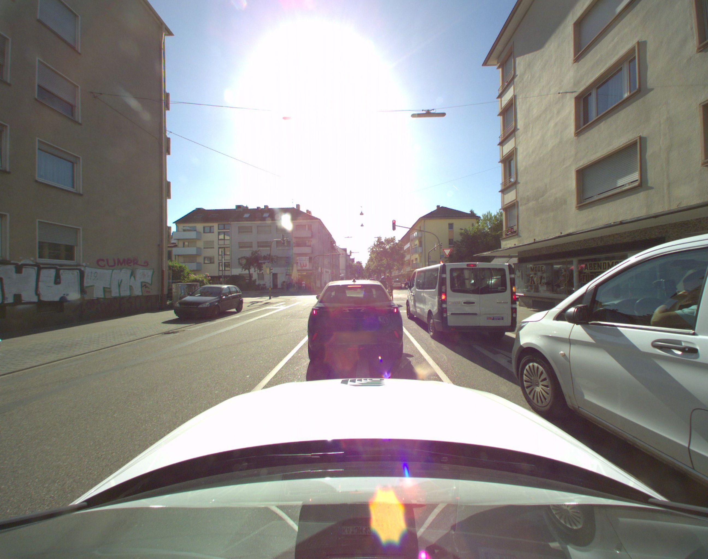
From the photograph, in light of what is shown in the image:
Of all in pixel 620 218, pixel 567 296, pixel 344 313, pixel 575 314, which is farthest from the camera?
pixel 620 218

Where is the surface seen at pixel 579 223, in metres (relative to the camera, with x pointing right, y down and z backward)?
(8.31, -2.04, -9.97)

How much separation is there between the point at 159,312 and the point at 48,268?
4.74m

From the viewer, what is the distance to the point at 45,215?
9.19 m

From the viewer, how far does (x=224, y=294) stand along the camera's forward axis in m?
12.4

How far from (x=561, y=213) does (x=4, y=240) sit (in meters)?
19.5

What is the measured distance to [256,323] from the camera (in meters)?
9.91

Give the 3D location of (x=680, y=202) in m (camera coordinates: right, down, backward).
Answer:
(8.26, -1.92, -6.81)

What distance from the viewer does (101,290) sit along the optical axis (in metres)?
11.1

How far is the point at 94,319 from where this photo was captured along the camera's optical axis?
1084cm

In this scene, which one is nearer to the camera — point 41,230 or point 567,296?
point 567,296

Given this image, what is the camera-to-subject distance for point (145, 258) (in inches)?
530

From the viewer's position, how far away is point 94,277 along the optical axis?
10.8 metres

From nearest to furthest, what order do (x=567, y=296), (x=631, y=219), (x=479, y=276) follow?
(x=567, y=296) → (x=479, y=276) → (x=631, y=219)

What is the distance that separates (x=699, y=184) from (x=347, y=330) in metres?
9.21

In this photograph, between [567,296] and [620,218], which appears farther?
[620,218]

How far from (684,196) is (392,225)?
54.5 feet

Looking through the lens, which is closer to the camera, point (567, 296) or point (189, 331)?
point (567, 296)

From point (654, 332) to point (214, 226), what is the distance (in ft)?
179

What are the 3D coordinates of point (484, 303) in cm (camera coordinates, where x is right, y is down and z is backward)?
(298, 59, -627)

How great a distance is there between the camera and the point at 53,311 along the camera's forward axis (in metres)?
9.50

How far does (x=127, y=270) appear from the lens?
40.6 ft

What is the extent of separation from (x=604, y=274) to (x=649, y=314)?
1.75ft
